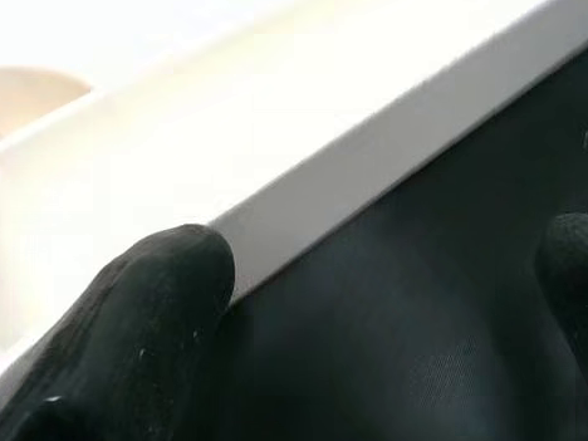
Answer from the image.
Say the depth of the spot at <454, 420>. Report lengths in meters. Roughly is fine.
0.11 meters
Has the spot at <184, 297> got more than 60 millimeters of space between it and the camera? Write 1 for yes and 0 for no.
1
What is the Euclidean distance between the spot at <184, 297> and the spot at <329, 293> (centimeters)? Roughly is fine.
5 centimeters
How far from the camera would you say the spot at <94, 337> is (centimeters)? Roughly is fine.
6 centimeters
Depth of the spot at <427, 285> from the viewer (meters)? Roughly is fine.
0.12 meters
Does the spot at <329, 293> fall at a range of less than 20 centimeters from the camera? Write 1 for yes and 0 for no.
1
